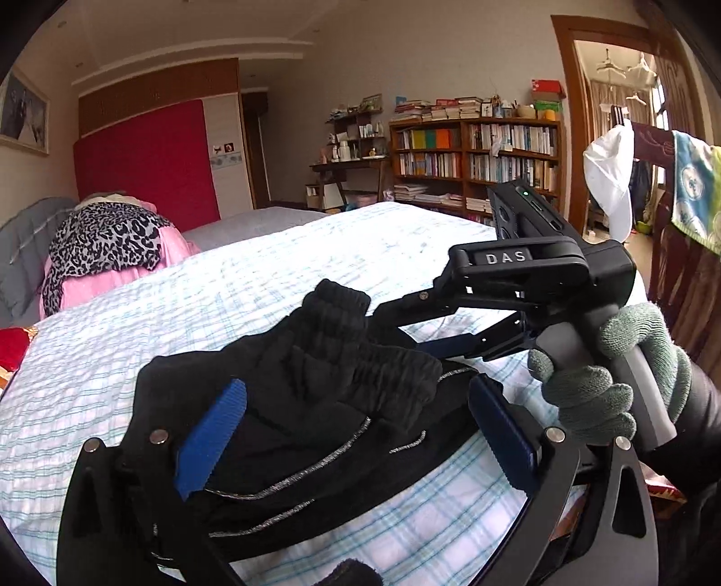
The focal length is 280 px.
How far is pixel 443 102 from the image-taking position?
1.842 m

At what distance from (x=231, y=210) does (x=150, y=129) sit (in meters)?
1.660

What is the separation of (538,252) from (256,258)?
2.045 ft

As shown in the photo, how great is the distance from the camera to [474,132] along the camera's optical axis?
1.825 meters

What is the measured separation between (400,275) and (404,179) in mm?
2461

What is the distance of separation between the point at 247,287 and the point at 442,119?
220.0 centimetres

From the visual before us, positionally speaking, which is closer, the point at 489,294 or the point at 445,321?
the point at 489,294

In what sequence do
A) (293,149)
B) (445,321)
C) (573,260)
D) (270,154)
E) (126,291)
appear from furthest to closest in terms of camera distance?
(270,154), (293,149), (126,291), (445,321), (573,260)

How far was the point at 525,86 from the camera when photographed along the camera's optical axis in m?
1.344

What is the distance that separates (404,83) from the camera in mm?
2193

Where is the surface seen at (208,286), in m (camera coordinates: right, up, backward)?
(-0.331, 0.016, -0.544)

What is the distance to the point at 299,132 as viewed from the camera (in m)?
3.849

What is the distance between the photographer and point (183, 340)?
36.3 cm

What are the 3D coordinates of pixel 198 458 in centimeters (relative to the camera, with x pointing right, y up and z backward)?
(-4.8, -4.9, -6.2)

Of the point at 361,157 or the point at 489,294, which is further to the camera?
the point at 361,157

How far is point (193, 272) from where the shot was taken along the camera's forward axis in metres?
0.590

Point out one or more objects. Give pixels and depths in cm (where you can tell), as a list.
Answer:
- chair [662,251]
- plaid bed sheet [269,269]: 58.9 cm
- bookshelf [474,152]: 191.6 cm

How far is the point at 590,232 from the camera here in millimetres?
1517
